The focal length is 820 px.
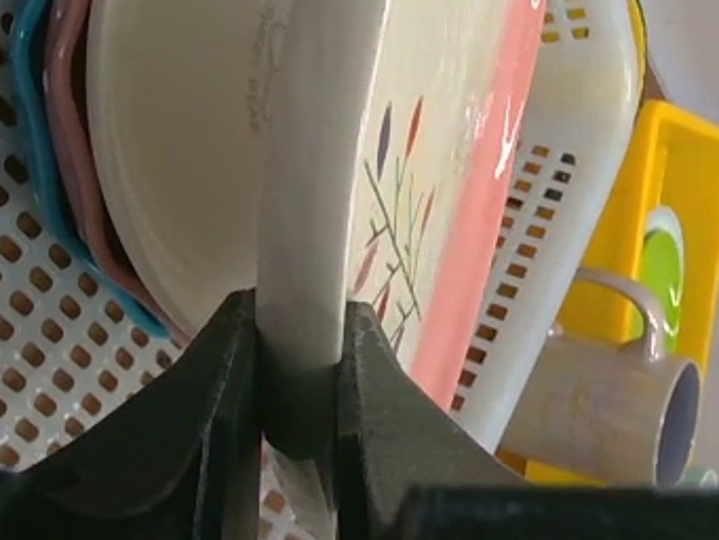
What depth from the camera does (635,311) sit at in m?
0.518

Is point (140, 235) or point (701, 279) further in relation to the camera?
point (701, 279)

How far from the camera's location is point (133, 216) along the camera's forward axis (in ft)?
0.686

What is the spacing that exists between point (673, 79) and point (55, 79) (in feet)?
2.257

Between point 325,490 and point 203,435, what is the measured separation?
4.6 centimetres

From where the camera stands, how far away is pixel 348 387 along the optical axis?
0.103 meters

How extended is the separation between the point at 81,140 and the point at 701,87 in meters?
0.699

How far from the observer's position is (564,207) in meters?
0.353

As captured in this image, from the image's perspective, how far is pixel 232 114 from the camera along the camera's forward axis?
0.261m

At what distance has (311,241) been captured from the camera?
0.111m

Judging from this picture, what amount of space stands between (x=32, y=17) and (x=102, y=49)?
0.036 m

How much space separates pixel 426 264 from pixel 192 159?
79mm

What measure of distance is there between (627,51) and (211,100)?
20.1 centimetres

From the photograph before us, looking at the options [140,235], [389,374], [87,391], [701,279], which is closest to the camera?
[389,374]

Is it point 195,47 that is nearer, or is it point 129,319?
point 195,47

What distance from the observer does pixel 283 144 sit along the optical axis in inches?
4.26

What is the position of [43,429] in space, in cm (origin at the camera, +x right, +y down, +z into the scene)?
(-10.4, 5.2, 27.4)

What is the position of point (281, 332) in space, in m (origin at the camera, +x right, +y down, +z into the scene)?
(-0.011, 0.008, 0.117)

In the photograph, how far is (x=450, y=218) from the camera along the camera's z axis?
0.816 ft

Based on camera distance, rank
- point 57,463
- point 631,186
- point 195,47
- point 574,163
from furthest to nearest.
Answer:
point 631,186 → point 574,163 → point 195,47 → point 57,463

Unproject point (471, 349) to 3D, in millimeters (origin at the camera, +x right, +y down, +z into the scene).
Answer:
(44, 30, 328)

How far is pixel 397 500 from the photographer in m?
0.067
